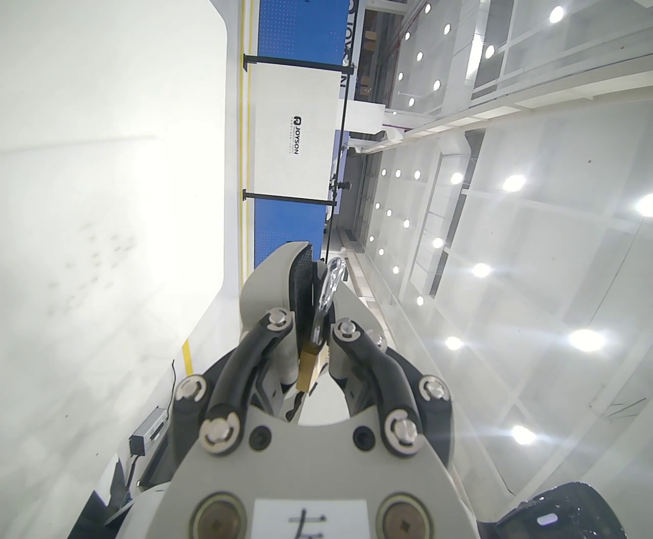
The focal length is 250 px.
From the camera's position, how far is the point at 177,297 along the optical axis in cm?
42.8

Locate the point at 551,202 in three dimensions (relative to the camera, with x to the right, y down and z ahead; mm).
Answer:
(5817, -1668, 5704)

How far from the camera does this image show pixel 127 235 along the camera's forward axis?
0.905 feet

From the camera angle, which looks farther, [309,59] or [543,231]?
[543,231]

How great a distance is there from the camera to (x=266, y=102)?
2772 millimetres

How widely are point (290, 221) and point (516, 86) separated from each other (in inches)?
290.23

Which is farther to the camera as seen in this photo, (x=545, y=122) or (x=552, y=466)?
(x=545, y=122)

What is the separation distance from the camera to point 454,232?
29.330ft

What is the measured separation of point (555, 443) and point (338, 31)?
8.731 m

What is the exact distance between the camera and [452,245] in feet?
29.249

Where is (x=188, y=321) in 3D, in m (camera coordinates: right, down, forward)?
(-0.263, 0.106, 0.489)

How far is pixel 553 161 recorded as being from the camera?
5630mm

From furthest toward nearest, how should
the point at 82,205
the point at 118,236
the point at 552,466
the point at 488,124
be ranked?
the point at 488,124, the point at 552,466, the point at 118,236, the point at 82,205

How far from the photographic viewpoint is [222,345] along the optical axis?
306.8 cm

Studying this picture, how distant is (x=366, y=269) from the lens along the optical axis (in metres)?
12.236

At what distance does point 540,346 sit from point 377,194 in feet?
29.281

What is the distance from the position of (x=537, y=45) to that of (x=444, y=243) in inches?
235.90
